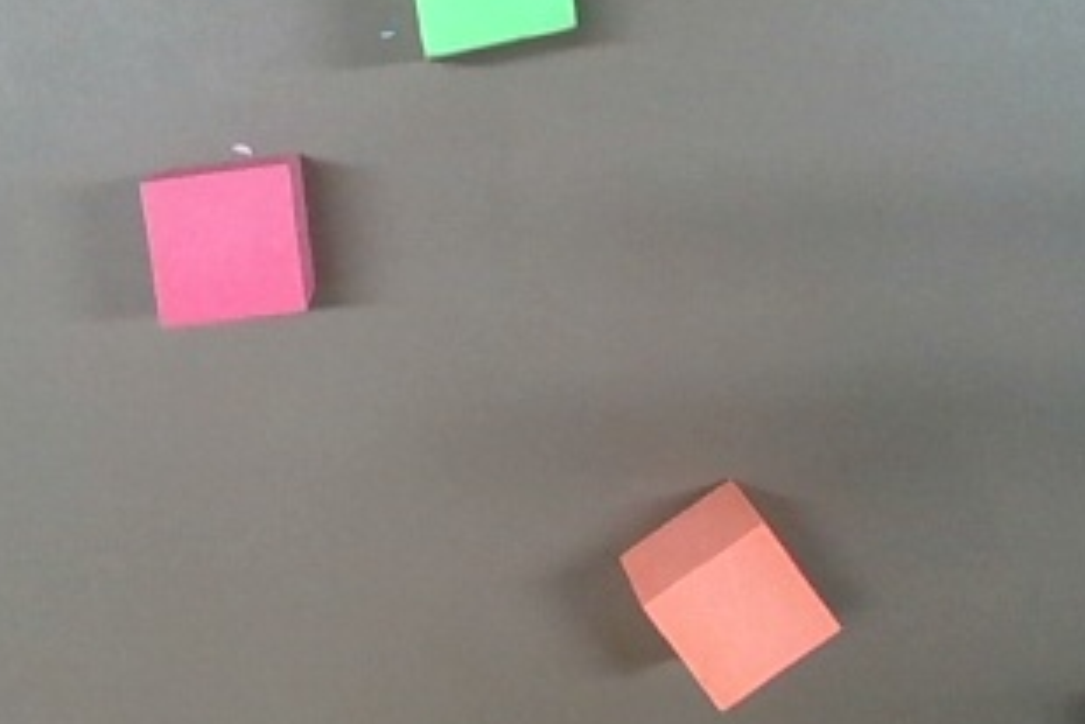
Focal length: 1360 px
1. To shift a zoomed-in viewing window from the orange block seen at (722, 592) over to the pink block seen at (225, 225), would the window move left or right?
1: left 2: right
1
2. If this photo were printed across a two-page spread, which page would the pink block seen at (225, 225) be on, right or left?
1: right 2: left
2
